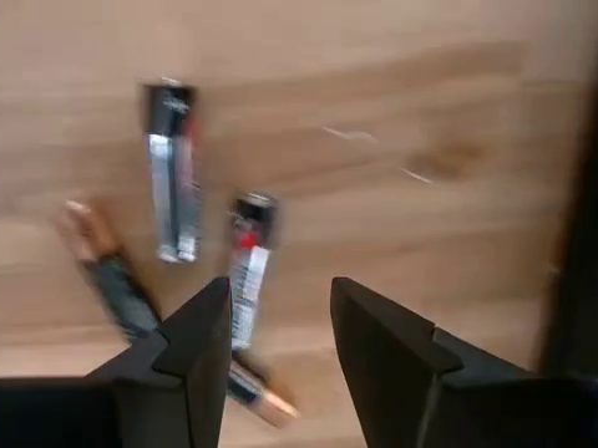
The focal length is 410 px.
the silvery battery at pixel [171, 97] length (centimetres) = 5.5
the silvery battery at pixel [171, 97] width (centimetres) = 1.3
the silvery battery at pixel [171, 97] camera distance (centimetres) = 11.5
